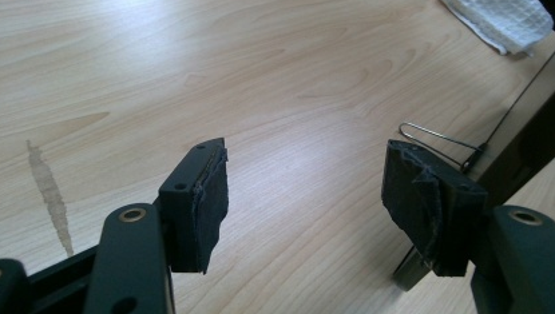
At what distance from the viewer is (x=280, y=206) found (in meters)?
0.218

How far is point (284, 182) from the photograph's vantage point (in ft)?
0.749

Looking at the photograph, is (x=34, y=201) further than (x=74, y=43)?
No

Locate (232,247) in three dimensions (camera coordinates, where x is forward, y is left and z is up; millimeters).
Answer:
(195, 31, -61)

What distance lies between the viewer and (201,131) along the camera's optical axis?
0.231 meters

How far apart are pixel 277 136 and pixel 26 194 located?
17.6 cm

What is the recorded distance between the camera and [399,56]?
345 millimetres

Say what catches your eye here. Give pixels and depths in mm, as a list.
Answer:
- cloth (502, 16): 407 mm

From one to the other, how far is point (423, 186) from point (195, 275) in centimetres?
15.2

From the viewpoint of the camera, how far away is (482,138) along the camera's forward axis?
0.314 metres

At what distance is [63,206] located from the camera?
18.1 centimetres

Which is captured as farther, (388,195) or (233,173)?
(233,173)

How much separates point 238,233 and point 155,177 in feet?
0.232

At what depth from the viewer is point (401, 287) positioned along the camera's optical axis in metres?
0.209

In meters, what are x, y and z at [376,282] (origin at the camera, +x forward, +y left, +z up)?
(0.209, -0.071, -0.091)

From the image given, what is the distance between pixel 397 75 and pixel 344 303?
250 mm

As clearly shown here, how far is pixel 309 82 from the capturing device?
0.288m

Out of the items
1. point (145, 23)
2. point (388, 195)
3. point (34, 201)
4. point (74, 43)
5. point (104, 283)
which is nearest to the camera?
point (104, 283)
